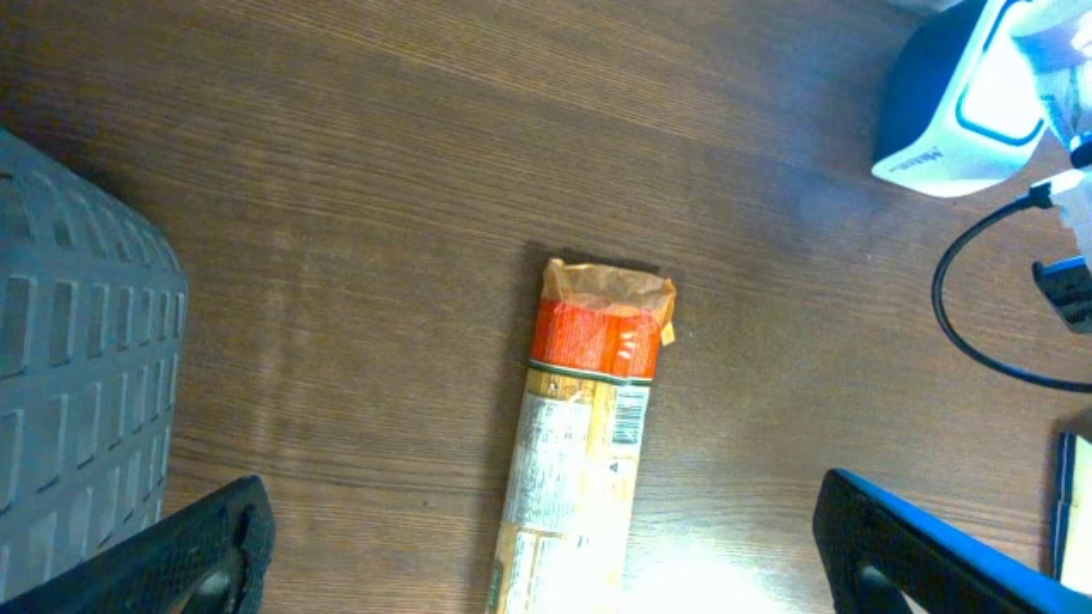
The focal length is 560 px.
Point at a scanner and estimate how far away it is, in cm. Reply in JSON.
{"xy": [964, 94], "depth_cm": 36.6}
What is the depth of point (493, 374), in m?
0.366
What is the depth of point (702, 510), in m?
0.403
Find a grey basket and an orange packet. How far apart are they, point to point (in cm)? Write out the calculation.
Grey basket: pixel (77, 341), depth ~ 18.1 cm
Orange packet: pixel (580, 447), depth ~ 34.5 cm
Difference across the image ~ 19.1 cm
Depth difference = 34.5 - 18.1 = 16.4 cm
Distance = sqrt(difference across the image**2 + depth difference**2) = sqrt(19.1**2 + 16.4**2) = 25.2 cm
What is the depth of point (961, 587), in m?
0.061
